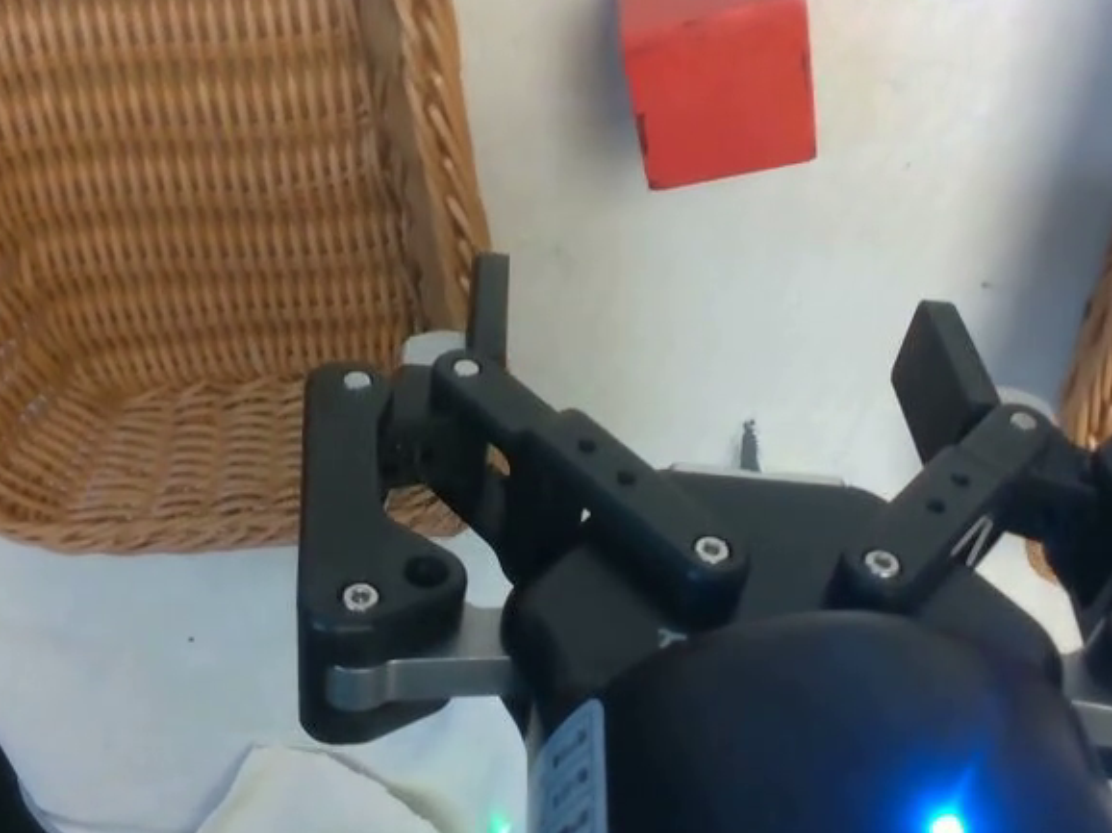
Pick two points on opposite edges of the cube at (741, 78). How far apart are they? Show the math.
Actual size: about 4.7 cm
Opposite edges: (630, 87), (810, 73)
Size in pixels = sqrt((810 - 630)^2 + (87 - 73)^2) = 181 px
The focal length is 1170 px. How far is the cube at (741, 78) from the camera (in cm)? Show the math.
Distance = focal length * actual size / size in pixels = 1170 * 4.7 / 181 = 30.4 cm
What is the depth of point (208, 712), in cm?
59.5
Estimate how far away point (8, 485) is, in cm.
41.0
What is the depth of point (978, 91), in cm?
36.4
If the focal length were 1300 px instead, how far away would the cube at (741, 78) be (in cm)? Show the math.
Distance = focal length * actual size / size in pixels = 1300 * 4.7 / 181 = 33.8 cm
